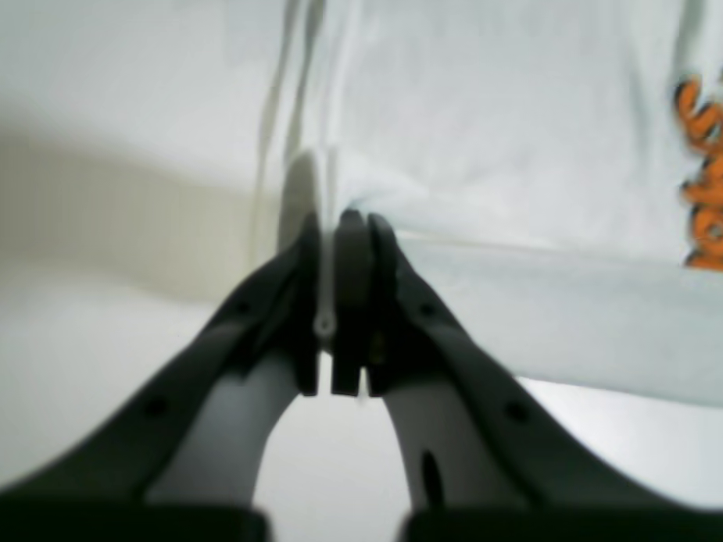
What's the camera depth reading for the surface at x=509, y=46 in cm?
24.2cm, roughly.

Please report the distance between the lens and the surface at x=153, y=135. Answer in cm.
17.4cm from the camera.

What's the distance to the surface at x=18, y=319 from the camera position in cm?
14.9cm or so.

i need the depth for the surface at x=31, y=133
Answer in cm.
Around 15.8cm.

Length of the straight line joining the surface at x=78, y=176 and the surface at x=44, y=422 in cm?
roughly 9.4cm

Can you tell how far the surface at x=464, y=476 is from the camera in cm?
6.6cm from the camera.

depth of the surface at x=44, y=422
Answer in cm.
The camera is 14.8cm from the surface at x=44, y=422.

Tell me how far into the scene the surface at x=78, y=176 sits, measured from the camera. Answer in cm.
16.2cm.

